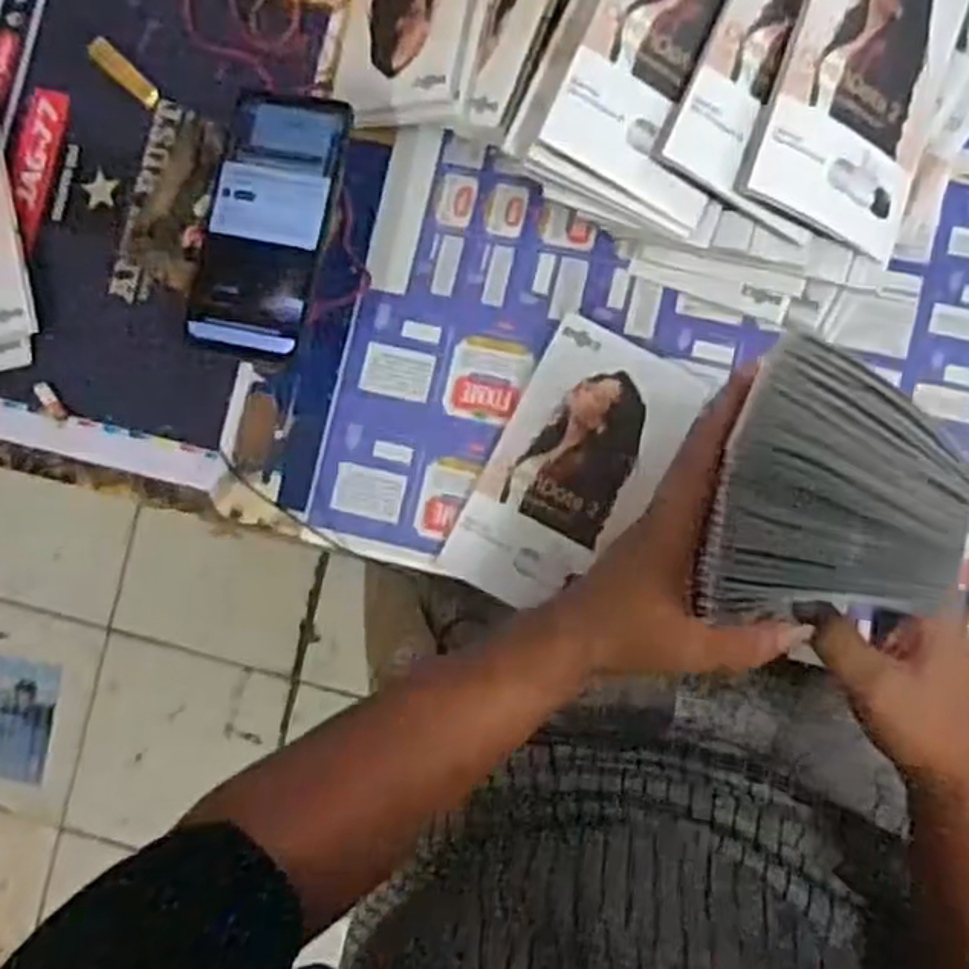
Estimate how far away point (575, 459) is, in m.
0.58
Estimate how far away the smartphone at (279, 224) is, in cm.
55.9
